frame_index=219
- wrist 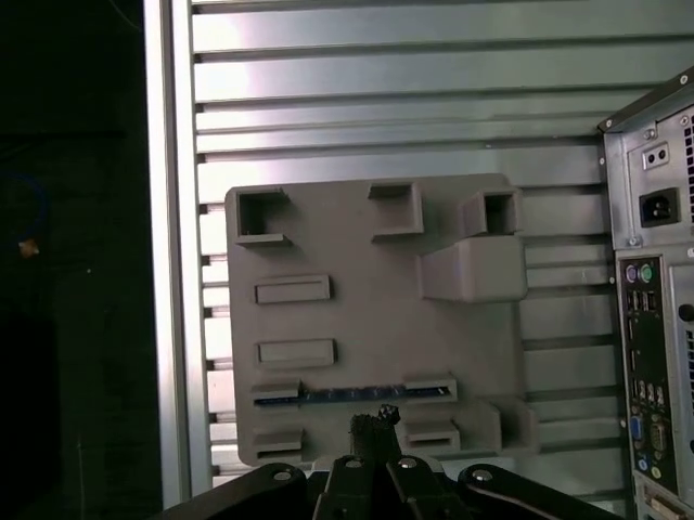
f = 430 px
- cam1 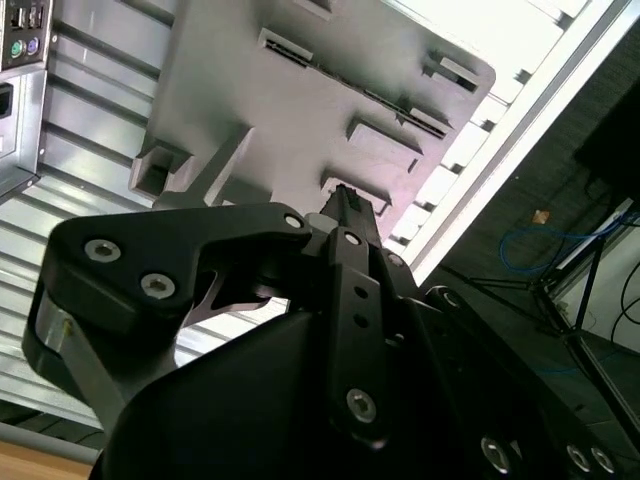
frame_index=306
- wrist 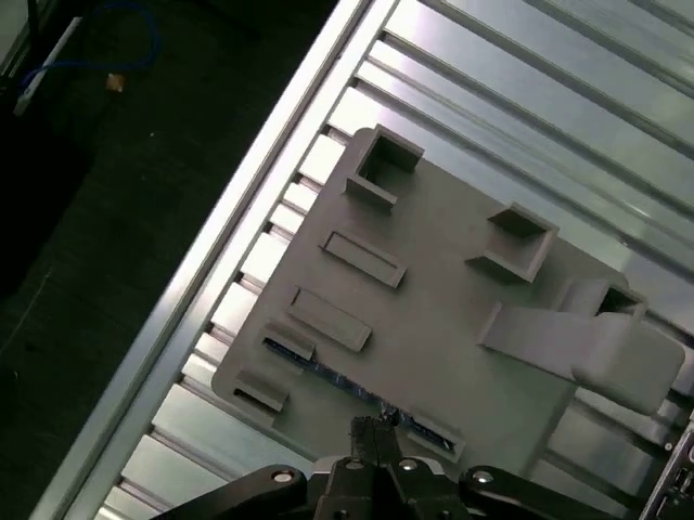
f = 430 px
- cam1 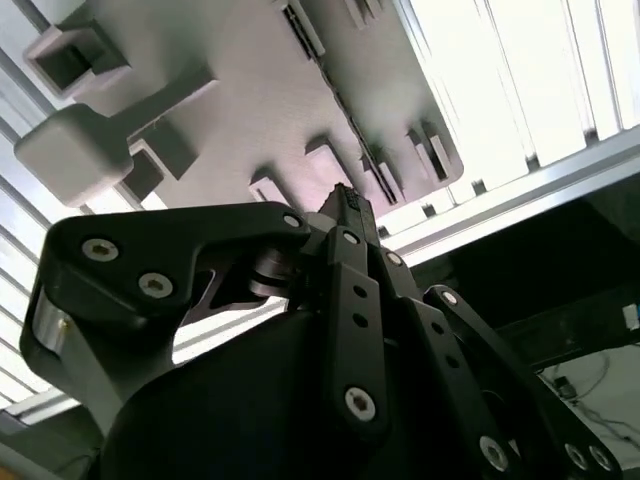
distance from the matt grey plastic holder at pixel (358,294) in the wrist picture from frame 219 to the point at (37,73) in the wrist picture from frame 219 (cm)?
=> 130.2cm
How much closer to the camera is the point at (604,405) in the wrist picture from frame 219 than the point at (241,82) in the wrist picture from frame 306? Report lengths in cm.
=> 78.6cm
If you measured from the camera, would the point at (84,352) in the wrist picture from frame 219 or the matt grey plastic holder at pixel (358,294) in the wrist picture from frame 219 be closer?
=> the matt grey plastic holder at pixel (358,294) in the wrist picture from frame 219
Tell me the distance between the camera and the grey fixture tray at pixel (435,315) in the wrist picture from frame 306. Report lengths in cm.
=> 28.8cm
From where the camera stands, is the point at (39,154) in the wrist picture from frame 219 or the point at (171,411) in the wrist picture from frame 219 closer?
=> the point at (171,411) in the wrist picture from frame 219
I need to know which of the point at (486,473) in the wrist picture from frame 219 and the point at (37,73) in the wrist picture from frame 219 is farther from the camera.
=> the point at (37,73) in the wrist picture from frame 219
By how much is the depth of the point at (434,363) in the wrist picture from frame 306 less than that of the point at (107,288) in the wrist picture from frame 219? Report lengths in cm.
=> 82.9cm
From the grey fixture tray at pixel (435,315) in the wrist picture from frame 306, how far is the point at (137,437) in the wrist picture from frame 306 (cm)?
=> 21.7cm
